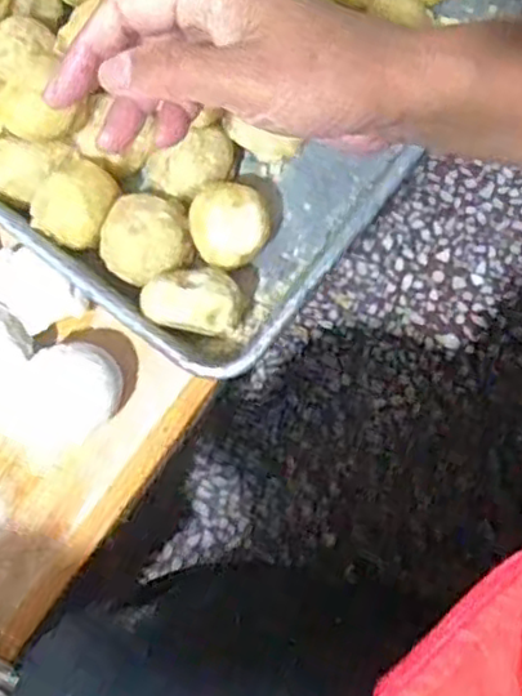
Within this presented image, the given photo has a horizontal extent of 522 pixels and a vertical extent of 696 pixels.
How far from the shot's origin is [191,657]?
0.671m

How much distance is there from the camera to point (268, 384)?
2.393 ft

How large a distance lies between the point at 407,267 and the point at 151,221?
1.185 feet

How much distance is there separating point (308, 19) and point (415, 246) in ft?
1.649

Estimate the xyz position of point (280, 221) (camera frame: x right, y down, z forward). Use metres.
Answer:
(0.012, -0.079, 0.487)

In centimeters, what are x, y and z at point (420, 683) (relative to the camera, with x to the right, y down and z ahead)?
(5.5, 11.3, 29.0)

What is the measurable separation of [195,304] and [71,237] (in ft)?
0.295

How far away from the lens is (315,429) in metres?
0.725

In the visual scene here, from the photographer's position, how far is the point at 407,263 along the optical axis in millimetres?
749

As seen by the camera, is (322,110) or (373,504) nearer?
(322,110)

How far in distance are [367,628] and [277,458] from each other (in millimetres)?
154

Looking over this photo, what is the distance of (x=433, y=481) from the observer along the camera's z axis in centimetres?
71.3

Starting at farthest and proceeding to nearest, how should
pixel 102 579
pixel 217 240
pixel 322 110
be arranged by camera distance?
pixel 102 579
pixel 217 240
pixel 322 110

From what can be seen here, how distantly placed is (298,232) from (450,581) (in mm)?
363

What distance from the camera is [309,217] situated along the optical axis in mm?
487

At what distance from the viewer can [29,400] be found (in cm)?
46.9

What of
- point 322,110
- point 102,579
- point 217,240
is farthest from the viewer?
point 102,579

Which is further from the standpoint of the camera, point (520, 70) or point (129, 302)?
point (129, 302)

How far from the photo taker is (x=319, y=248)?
481 millimetres

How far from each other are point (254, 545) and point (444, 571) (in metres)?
0.160

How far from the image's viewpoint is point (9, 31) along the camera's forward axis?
47.8cm

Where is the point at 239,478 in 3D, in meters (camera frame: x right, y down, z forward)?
(-0.018, 0.111, 0.717)
